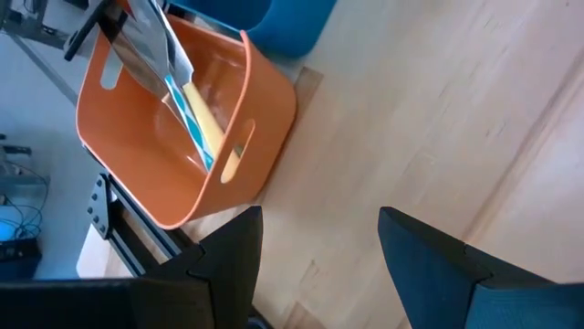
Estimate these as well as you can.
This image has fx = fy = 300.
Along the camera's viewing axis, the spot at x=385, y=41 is 21.2 centimeters out.
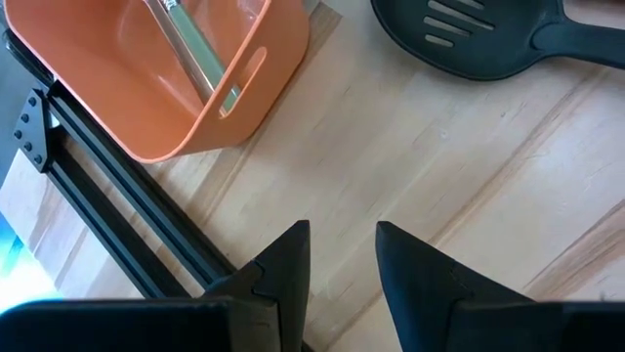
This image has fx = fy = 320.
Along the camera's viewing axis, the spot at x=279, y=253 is 7.9 centimeters out.
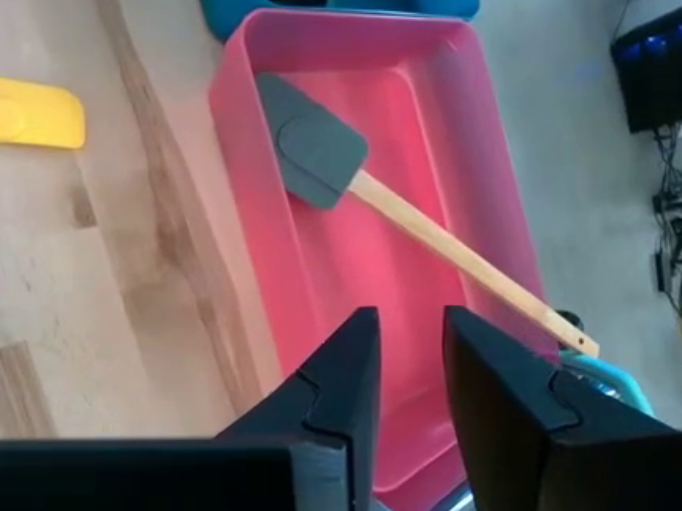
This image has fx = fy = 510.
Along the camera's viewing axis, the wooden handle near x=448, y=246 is 33.2 centimeters out.
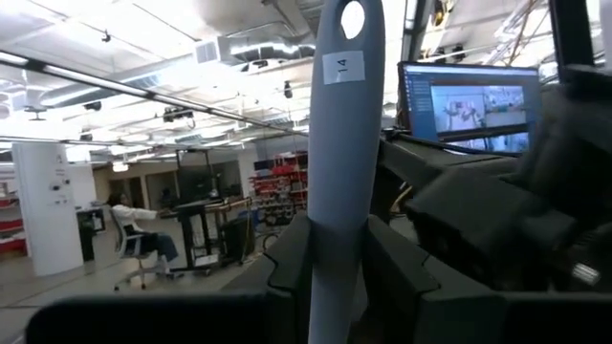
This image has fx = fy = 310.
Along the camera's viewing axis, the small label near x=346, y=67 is 8.3 centimeters out.
